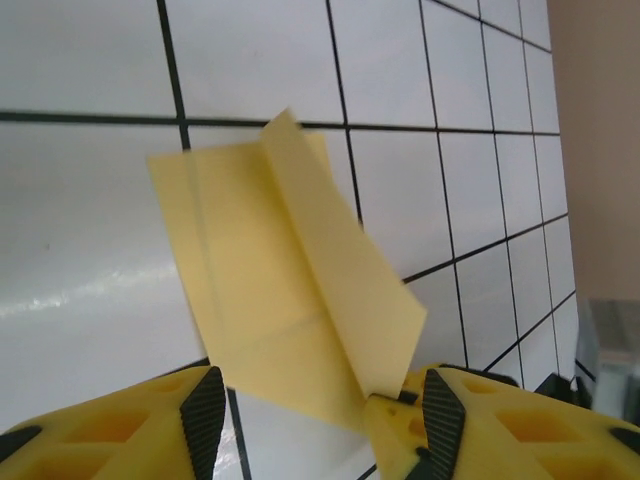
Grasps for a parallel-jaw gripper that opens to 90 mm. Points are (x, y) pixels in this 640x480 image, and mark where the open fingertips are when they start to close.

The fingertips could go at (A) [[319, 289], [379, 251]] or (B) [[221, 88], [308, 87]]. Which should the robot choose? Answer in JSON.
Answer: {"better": "A", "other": "misses"}

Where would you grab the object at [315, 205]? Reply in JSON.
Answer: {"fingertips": [[313, 295], [384, 248]]}

